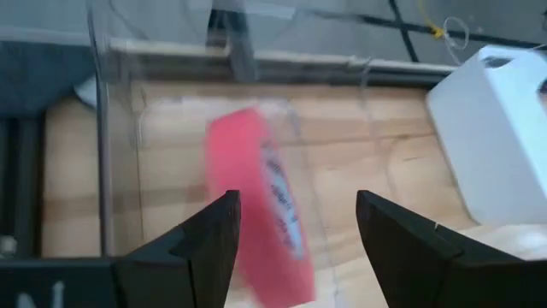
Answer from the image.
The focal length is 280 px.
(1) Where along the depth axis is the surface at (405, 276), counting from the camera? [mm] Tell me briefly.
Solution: The surface at (405, 276) sits 74 mm from the camera.
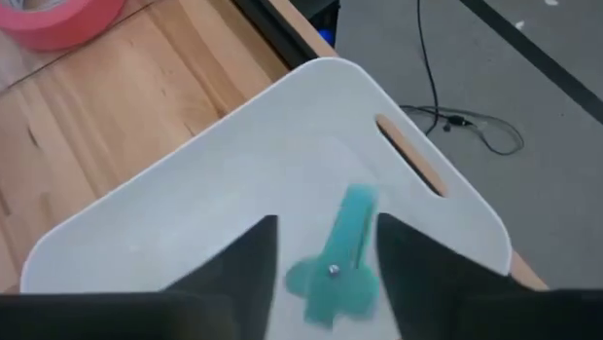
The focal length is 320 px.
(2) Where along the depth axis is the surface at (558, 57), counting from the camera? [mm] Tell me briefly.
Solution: The surface at (558, 57) sits 1172 mm from the camera.
